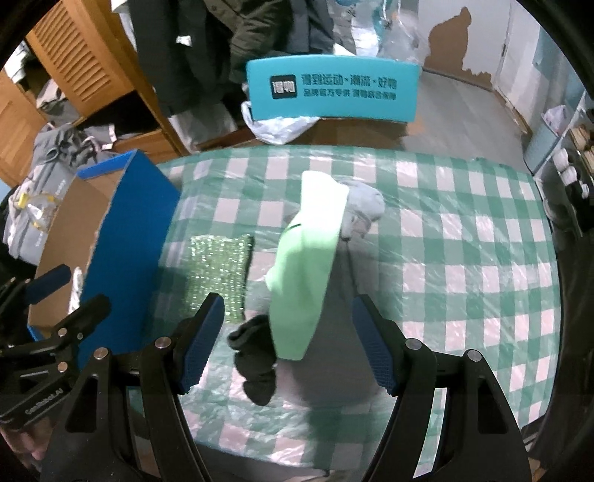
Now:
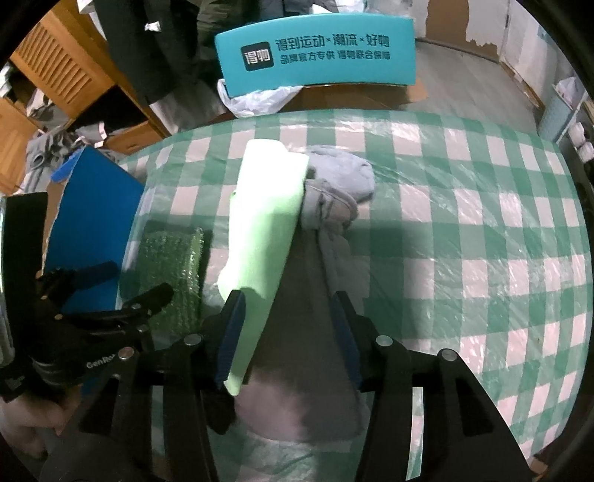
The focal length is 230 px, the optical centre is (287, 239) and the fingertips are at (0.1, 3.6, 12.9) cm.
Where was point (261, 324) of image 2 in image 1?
[315, 315]
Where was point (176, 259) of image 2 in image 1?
[224, 259]
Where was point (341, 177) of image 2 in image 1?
[363, 203]
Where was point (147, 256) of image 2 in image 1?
[194, 255]
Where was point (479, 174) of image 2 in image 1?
[460, 202]
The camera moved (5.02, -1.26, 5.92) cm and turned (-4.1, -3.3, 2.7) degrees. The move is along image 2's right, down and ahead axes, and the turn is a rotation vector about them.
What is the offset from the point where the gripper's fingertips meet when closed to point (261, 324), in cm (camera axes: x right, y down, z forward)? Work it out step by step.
Match in image 1: (315, 315)
Lens distortion: small
With the camera's turn undone = (315, 315) rotated by (4.1, 3.3, -2.7) degrees = (331, 296)
Shift in x = 331 - 261 = 70 px
Pixels from centre = 331 - 287 = 44 px
Depth = (focal length * move right - pixels from centre * move ahead) / shift = (230 * 5.02 - 44 * 5.92) / 70 = (1154.6 - 260.48) / 70 = 894.12 / 70 = 12.8 cm
Right of the camera ≈ -1.5 cm
Down from the camera ≈ 5.0 cm
Offset = (right, down, depth) - fingertips = (-1.5, 5.0, 12.8) - (0.1, 3.6, 12.9) = (-1.6, 1.4, -0.1) cm
Between the fingers? maybe
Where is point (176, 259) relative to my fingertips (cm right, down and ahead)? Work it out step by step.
Match in image 1: (224, 259)
Lens distortion: too large to triangulate
Estimated depth ≈ 20.3 cm
Right of the camera ≈ -10.7 cm
Down from the camera ≈ 1.9 cm
Offset = (right, down, depth) - fingertips = (-10.7, 1.9, 20.3) - (0.1, 3.6, 12.9) = (-10.8, -1.7, 7.4) cm
Between the fingers? no
